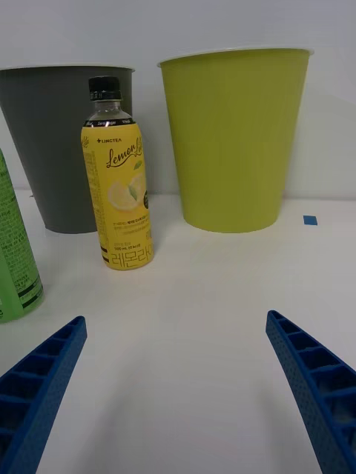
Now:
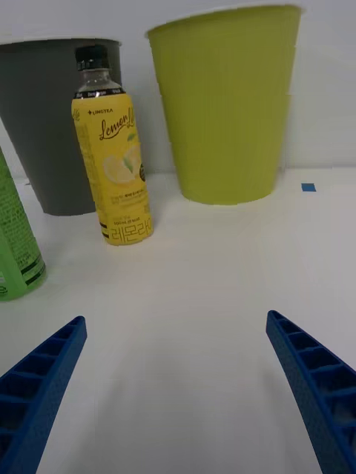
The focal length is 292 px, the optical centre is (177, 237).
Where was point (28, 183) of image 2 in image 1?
[32, 195]
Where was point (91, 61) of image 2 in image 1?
[104, 92]
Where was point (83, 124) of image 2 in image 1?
[91, 151]
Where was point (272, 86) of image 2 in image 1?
[278, 122]
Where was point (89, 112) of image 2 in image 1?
[98, 140]
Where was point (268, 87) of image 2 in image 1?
[275, 122]
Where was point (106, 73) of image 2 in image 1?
[117, 104]
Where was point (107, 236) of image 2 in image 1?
[107, 260]
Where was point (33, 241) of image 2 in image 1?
[32, 263]
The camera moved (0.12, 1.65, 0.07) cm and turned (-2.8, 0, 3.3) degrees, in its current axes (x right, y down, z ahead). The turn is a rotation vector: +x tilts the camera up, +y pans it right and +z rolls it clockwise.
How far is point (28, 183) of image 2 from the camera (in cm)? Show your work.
Same point in image 1: (32, 195)
Lens distortion: small
With the camera's turn undone = (32, 195) rotated by (2.8, 0, -3.3) degrees = (28, 189)
Shift in y = 189 - 183 = 6 px, too small to triangulate
Estimated depth ≈ 66.1 cm
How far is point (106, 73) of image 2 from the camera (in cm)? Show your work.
Same point in image 1: (117, 104)
Lens distortion: small
With the camera's turn undone = (117, 104) rotated by (2.8, 0, -3.3) degrees = (107, 90)
Shift in y = 90 - 73 = 17 px
Pixels from centre = 90 - 237 = -147 px
Depth = (focal length · move down - pixels from centre · move ahead) / shift = (292 · 1.65 - (-147) · 0.07) / 17 = (481.8 - (-10.29)) / 17 = 492.09 / 17 = 28.9 cm
